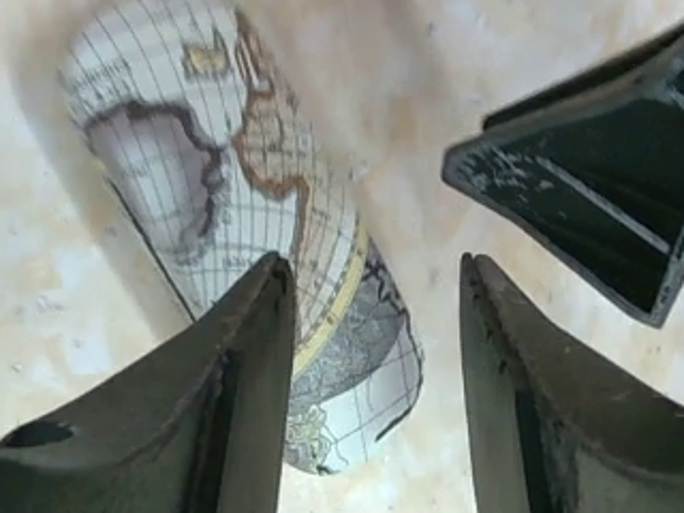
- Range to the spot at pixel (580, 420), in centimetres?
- About 7.9 centimetres.
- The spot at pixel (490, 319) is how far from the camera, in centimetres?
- 11.2 centimetres or so.
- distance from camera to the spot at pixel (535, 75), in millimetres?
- 336 millimetres or so.
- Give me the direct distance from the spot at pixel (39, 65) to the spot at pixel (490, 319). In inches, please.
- ~7.3 inches
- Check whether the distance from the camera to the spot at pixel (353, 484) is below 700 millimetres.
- Yes.
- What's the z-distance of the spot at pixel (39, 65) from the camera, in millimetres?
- It's about 247 millimetres away.
